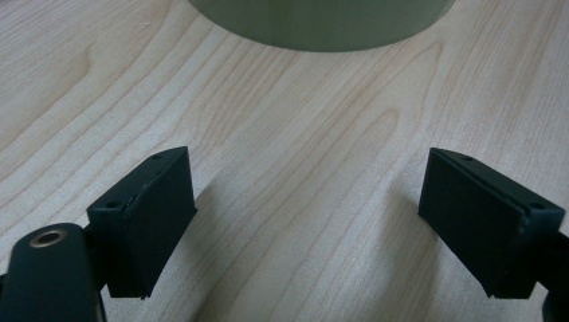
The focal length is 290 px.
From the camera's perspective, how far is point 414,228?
0.323ft

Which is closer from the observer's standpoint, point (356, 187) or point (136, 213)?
point (136, 213)

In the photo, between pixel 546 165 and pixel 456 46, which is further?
pixel 456 46

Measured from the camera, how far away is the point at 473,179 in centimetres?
6.9

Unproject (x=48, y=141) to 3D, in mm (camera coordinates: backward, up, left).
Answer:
(-113, 8, 92)

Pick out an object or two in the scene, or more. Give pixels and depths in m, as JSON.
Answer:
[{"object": "bucket", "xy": [322, 23], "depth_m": 0.120}]

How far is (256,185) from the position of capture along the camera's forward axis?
0.345 ft

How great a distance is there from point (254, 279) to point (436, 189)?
2.40 inches

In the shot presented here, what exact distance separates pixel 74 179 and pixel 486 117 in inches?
6.39

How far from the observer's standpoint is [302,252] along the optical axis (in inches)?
3.74

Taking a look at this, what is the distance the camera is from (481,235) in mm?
66

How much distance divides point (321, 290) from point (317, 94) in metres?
0.08

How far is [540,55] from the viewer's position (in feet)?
0.44

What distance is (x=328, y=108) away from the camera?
120mm

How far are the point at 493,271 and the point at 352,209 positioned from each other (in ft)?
0.15

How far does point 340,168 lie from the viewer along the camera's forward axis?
10.8 centimetres

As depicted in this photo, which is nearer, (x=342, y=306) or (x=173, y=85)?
(x=342, y=306)

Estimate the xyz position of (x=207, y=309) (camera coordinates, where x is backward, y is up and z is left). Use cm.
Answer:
(-8.8, -4.5, 2.3)
